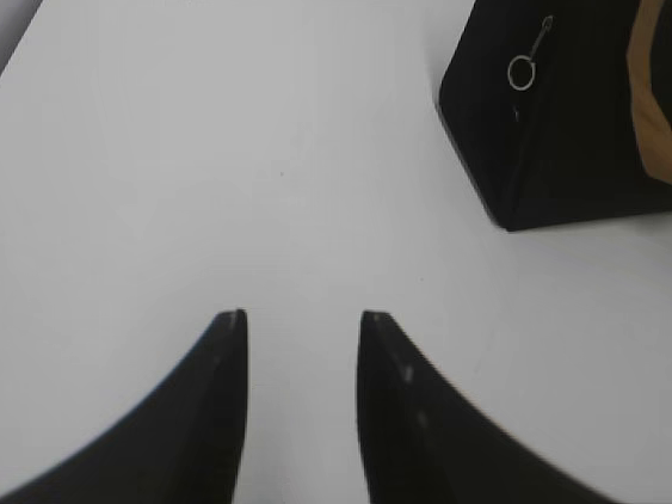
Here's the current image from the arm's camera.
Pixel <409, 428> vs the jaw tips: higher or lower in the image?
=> lower
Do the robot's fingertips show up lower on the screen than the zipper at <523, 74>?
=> yes
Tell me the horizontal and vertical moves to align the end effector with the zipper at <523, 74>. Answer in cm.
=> 13.1 centimetres right, then 1.6 centimetres up
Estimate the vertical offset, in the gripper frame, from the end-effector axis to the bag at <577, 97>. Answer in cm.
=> 0.9 centimetres up
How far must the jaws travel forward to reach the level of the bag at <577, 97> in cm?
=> 21.6 centimetres
